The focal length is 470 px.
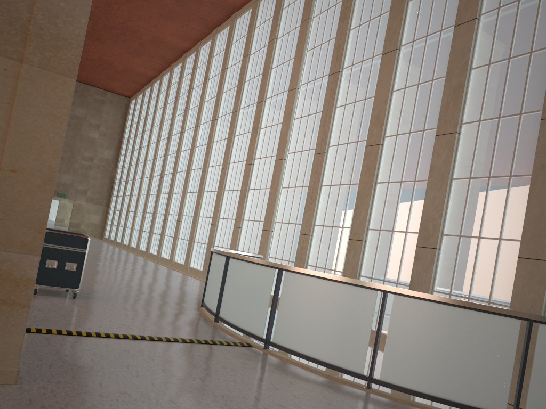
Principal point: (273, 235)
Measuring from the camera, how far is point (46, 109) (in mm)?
5284

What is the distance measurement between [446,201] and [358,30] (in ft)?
30.6

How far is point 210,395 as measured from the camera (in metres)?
6.11

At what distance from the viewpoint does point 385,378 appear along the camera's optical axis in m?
7.77

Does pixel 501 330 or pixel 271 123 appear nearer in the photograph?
pixel 501 330

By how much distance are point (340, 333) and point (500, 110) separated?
8580 millimetres

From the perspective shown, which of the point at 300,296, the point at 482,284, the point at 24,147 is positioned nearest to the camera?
the point at 24,147

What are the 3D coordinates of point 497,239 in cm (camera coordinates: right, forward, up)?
(588, 1238, -12)

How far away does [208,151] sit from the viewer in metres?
31.5

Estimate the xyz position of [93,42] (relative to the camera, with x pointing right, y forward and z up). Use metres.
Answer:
(-15.91, 41.72, 17.09)

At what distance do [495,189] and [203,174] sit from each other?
71.5 feet

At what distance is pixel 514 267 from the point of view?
11.9 m

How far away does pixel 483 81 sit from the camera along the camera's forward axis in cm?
1365

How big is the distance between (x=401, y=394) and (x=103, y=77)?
48.8 meters

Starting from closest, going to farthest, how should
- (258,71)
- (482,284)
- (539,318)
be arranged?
(539,318) < (482,284) < (258,71)

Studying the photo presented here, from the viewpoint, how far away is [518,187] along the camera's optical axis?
12.2m

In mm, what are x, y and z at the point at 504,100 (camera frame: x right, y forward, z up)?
(6353, 12938, 3707)

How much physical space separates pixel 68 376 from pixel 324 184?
15.0 meters

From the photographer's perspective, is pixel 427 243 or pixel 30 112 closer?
pixel 30 112

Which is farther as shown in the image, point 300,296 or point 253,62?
point 253,62

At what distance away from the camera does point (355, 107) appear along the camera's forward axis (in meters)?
18.6

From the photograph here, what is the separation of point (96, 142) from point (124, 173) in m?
6.50

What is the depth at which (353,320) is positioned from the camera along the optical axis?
821cm
